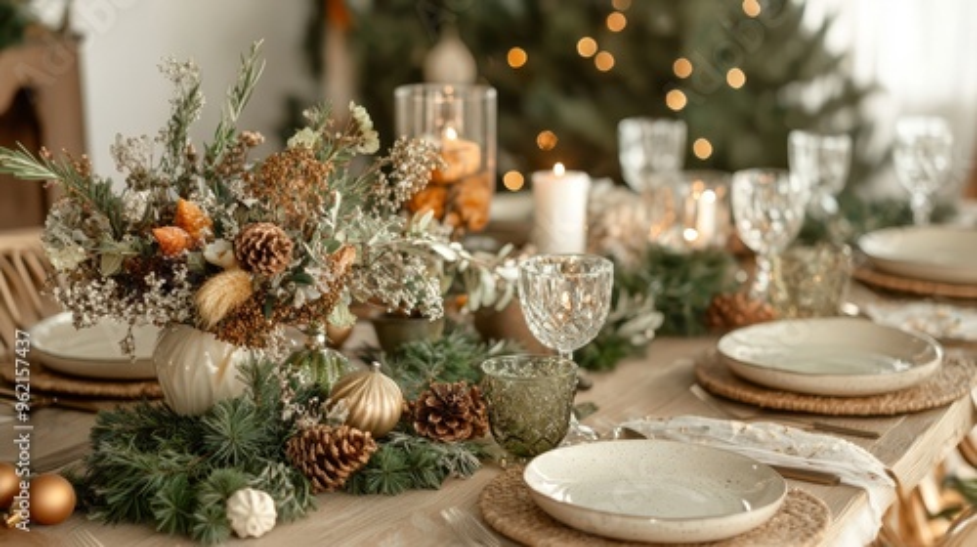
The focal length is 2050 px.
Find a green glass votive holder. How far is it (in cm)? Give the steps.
Location: (528, 401)
Edges: (526, 458), (530, 354)
Apparent span = sqrt((530 - 526)^2 + (458 - 354)^2) = 104 px
Actual span: about 9.1 cm
Depth = focal length * actual span / apparent span = 2050 * 9.1 / 104 = 179.4 cm
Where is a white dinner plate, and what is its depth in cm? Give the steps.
Location: (831, 356)
Edges: (718, 350), (942, 358)
Apparent span = sqrt((942 - 718)^2 + (358 - 350)^2) = 224 px
Actual span: about 23.1 cm
Depth = focal length * actual span / apparent span = 2050 * 23.1 / 224 = 211.4 cm
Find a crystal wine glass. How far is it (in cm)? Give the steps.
Location: (567, 305)
Edges: (561, 254), (581, 438)
Apparent span = sqrt((581 - 561)^2 + (438 - 254)^2) = 185 px
Actual span: about 16.9 cm
Depth = focal length * actual span / apparent span = 2050 * 16.9 / 185 = 187.3 cm
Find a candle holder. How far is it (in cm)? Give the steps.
Location: (458, 149)
Edges: (440, 84), (469, 231)
Apparent span = sqrt((469 - 440)^2 + (231 - 84)^2) = 150 px
Actual span: about 17.0 cm
Depth = focal length * actual span / apparent span = 2050 * 17.0 / 150 = 232.3 cm
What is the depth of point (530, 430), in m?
1.794
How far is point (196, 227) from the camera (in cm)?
176.2
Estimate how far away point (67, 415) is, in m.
1.974
